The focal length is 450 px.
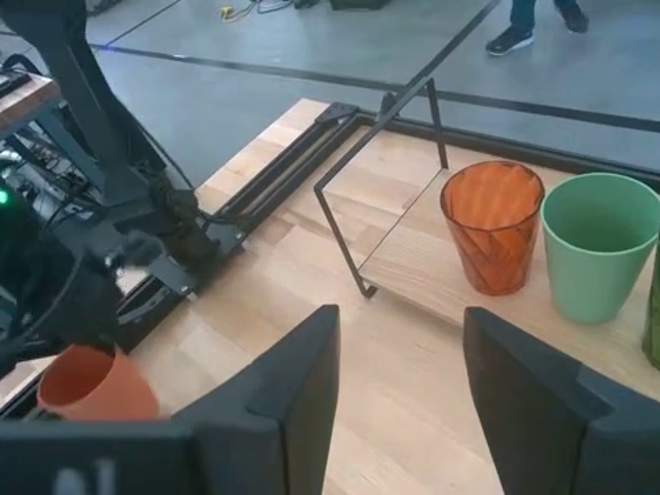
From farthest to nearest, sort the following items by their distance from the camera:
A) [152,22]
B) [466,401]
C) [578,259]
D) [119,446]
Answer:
[152,22]
[466,401]
[578,259]
[119,446]

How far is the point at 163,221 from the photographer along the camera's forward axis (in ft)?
1.897

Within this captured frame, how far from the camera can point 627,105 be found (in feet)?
6.020

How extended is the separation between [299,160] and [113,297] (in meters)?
0.437

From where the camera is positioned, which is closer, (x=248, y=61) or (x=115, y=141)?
(x=115, y=141)

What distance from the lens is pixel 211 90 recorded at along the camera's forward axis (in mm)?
3299

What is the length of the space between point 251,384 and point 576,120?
2194 mm

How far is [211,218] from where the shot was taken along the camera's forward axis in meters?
0.702

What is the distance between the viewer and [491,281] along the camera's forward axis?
1.398ft

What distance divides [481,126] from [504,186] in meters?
1.817

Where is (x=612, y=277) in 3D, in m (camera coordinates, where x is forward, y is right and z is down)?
(0.323, 0.216, 0.023)

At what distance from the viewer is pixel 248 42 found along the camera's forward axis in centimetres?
374.9

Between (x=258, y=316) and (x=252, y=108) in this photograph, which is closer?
(x=258, y=316)

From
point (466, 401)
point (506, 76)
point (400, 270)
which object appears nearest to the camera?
point (466, 401)

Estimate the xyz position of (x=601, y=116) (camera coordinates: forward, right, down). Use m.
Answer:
(1.837, 1.176, -0.568)

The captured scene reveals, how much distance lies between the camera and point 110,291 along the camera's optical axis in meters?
0.404

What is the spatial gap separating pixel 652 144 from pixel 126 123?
6.207 feet

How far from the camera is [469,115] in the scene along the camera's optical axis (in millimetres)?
2151

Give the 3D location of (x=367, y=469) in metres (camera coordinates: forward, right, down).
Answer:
(0.418, 0.036, 0.209)

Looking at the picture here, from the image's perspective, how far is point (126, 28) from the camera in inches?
185.64

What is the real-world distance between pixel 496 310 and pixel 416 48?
272.2cm

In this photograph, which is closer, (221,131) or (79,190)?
(79,190)

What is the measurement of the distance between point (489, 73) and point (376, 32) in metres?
1.122
